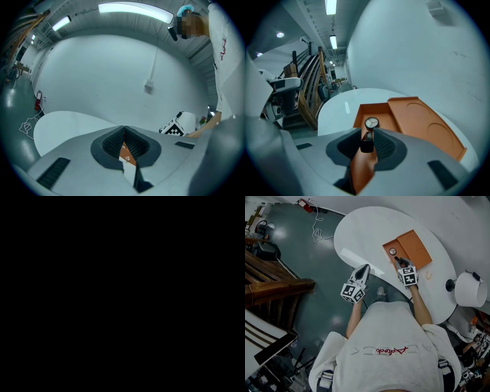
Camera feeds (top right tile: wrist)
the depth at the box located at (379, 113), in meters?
approx. 0.241 m
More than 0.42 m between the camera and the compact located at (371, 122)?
no
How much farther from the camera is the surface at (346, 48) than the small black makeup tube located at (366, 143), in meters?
approx. 2.400 m
